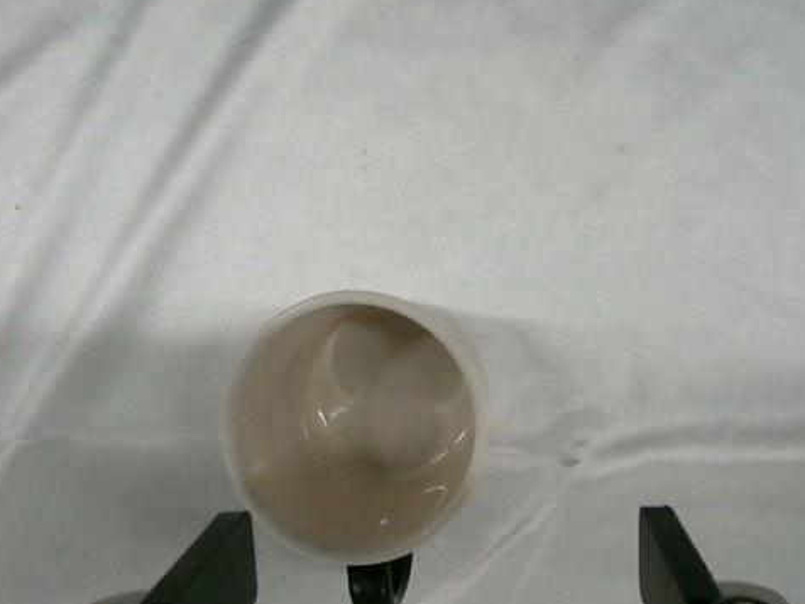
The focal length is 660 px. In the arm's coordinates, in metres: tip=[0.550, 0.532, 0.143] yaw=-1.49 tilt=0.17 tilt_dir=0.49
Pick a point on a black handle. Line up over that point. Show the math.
Black handle: at (377, 586)
Going straight down, the gripper lands at: (488, 419)
Error right in the image ≈ -0.036 m
Error up in the image ≈ -0.049 m
Image right, in the arm's axes = (cos(yaw), sin(yaw)) = (cos(-1.49), sin(-1.49)) = (0.081, -0.997)
Image up, in the arm's axes = (-sin(yaw), cos(yaw)) = (0.997, 0.081)
Move = error right × image right + error up × image up = -0.036 × (0.081, -0.997) + (-0.049) × (0.997, 0.081) = (-0.052, 0.032) m
New position = tip + move = (0.550, 0.532) + (-0.052, 0.032) = (0.498, 0.564) m
Distance to move = √((-0.052)² + 0.032²) = 0.061 m
Already lined up (within 0.02 m)? 0.061 ≥ 0.02, so no
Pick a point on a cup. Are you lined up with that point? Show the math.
Cup: at (355, 411)
Going straight down, the gripper lands at: (488, 419)
Error right in the image ≈ -0.062 m
Error up in the image ≈ 0.004 m
Image right, in the arm's axes = (cos(yaw), sin(yaw)) = (cos(-1.49), sin(-1.49)) = (0.081, -0.997)
Image up, in the arm's axes = (-sin(yaw), cos(yaw)) = (0.997, 0.081)
Move = error right × image right + error up × image up = -0.062 × (0.081, -0.997) + 0.004 × (0.997, 0.081) = (-0.001, 0.062) m
New position = tip + move = (0.550, 0.532) + (-0.001, 0.062) = (0.549, 0.594) m
Distance to move = √((-0.001)² + 0.062²) = 0.062 m
Lined up (within 0.02 m)? 0.062 ≥ 0.02, so no
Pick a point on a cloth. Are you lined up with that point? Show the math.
Cloth: at (682, 129)
Going straight down, the gripper lands at: (488, 419)
Error right in the image ≈ 0.094 m
Error up in the image ≈ 0.135 m
Image right, in the arm's axes = (cos(yaw), sin(yaw)) = (cos(-1.49), sin(-1.49)) = (0.081, -0.997)
Image up, in the arm's axes = (-sin(yaw), cos(yaw)) = (0.997, 0.081)
Move = error right × image right + error up × image up = 0.094 × (0.081, -0.997) + 0.135 × (0.997, 0.081) = (0.142, -0.083) m
New position = tip + move = (0.550, 0.532) + (0.142, -0.083) = (0.692, 0.449) m
Distance to move = √(0.142² + (-0.083)²) = 0.164 m
Lined up (within 0.02 m)? 0.164 ≥ 0.02, so no
